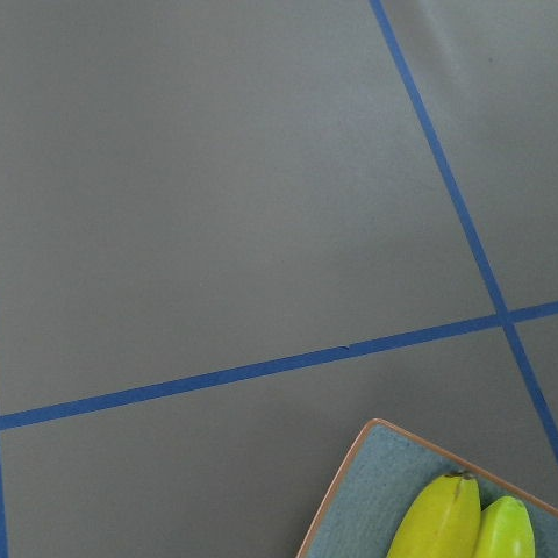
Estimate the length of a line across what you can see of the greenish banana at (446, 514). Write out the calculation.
True size ≈ 4.2 cm
Edges: (406, 514), (480, 514)
Size in the image = 480 - 406 = 74 px
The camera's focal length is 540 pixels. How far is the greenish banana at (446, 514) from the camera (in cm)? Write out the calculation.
Distance = focal length × true size / size in the image = 540 × 4.2 / 74 = 30.6 cm
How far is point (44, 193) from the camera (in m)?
0.448
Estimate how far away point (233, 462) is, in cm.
38.6
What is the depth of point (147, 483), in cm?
37.8
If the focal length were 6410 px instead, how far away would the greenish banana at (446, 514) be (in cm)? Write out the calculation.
Distance = focal length × true size / size in the image = 6410 × 4.2 / 74 = 363.8 cm
